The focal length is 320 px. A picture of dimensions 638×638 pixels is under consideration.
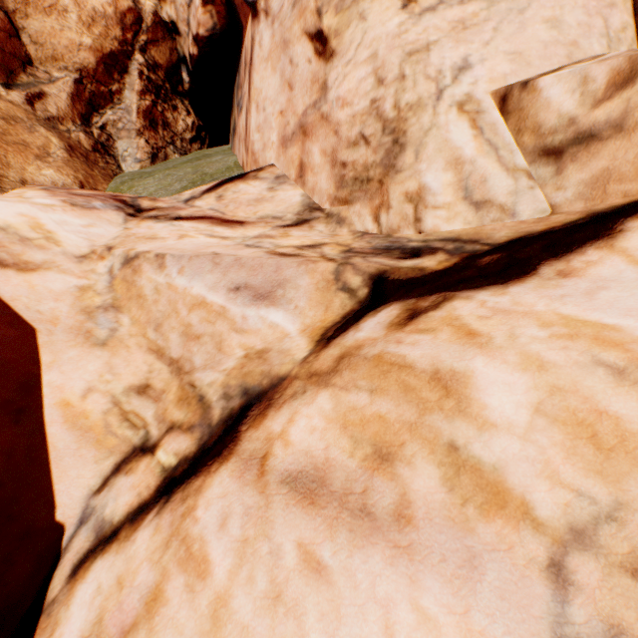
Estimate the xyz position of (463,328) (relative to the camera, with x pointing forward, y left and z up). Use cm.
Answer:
(257, -116, -8)

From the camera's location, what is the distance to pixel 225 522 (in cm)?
226

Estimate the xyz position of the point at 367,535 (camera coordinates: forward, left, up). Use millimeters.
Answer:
(1965, -298, -1335)

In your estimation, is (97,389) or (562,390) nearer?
(562,390)

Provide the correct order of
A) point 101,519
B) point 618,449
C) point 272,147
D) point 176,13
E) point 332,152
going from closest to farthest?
point 618,449 → point 101,519 → point 332,152 → point 272,147 → point 176,13

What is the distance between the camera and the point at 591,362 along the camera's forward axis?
196 centimetres

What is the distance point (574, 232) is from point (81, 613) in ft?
17.2

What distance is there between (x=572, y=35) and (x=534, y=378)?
5441 mm

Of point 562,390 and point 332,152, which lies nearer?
point 562,390

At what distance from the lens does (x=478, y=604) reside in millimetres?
1669

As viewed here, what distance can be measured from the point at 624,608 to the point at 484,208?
12.9 feet

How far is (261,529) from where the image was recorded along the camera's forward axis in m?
2.16

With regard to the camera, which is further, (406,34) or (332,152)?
(332,152)

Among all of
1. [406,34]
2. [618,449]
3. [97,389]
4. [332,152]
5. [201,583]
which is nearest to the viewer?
[618,449]

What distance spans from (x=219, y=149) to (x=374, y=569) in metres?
16.7

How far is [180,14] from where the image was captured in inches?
457

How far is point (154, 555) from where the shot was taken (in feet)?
7.73

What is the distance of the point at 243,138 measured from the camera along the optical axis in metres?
10.2

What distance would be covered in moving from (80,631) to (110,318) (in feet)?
11.8

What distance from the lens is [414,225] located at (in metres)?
4.59

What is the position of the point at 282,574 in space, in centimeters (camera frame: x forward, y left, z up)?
(200, 23, -160)

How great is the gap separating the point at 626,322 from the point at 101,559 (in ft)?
14.1

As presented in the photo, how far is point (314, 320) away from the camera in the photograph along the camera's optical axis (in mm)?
3891
